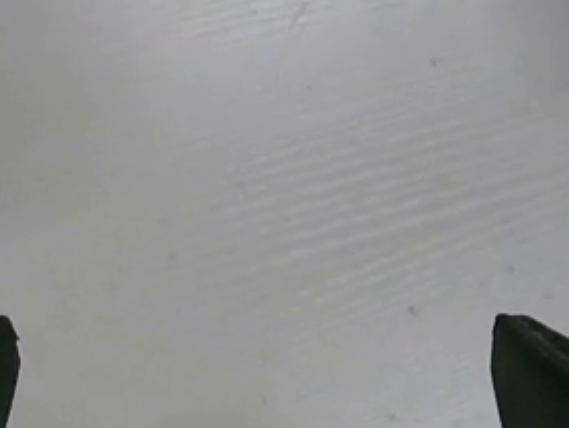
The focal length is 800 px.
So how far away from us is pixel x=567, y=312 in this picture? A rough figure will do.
324 millimetres

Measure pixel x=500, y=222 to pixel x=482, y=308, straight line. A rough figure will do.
35 millimetres

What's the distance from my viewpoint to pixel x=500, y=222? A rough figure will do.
315 millimetres

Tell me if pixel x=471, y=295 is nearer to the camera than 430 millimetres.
yes

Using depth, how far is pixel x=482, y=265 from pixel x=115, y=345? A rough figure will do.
143 millimetres

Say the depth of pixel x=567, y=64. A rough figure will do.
322 millimetres

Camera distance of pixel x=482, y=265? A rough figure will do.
313 millimetres

